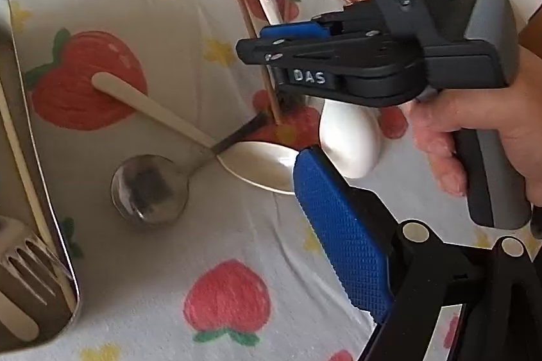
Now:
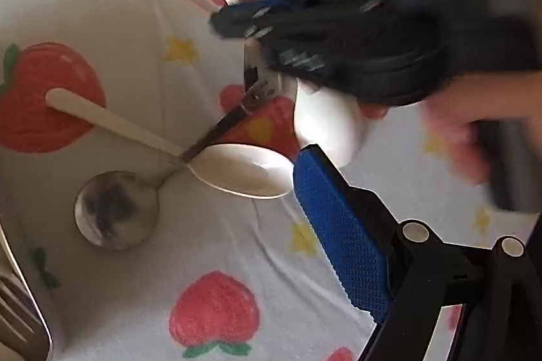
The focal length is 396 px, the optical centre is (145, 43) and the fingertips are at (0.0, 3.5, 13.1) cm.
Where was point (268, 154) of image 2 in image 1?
[292, 154]
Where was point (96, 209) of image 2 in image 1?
[131, 188]
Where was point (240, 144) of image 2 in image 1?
[267, 143]
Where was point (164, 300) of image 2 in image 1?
[182, 282]
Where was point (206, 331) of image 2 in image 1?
[218, 317]
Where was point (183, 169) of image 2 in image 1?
[214, 160]
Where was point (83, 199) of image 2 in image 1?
[119, 177]
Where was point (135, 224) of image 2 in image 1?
[167, 206]
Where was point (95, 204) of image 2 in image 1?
[130, 183]
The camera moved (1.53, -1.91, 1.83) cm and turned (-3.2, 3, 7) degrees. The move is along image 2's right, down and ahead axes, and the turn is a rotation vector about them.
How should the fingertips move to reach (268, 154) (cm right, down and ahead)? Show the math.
Same point in image 1: (292, 154)
Lens distortion: large, but it has little effect on this depth
Without the rotation = (292, 154) rotated by (3.2, -3, -7) degrees = (278, 112)
Parallax in y = 112 − 154 = -42 px
Pixels from centre = 112 − 43 = 69 px
Depth = (focal length × move down − pixels from centre × move ahead) / parallax = (396 × (-1.91) − 69 × 1.83) / (-42) = (-756.36 − 126.27) / (-42) = -882.63 / (-42) = 21.0 cm
Right of the camera ≈ 7.0 cm
Down from the camera ≈ 6.3 cm
From the fingertips = (right, down, depth) − fingertips = (7.0, 6.3, 21.0) − (0.0, 3.5, 13.1) = (7.0, 2.8, 7.9) cm
Between the fingers? no
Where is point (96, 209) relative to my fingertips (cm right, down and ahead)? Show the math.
Same point in image 1: (131, 188)
Lens distortion: too large to triangulate
Estimated depth ≈ 19.9 cm
Right of the camera ≈ -2.6 cm
Down from the camera ≈ 9.0 cm
From the fingertips = (right, down, depth) − fingertips = (-2.6, 9.0, 19.9) − (0.0, 3.5, 13.1) = (-2.6, 5.5, 6.8) cm
Between the fingers? no
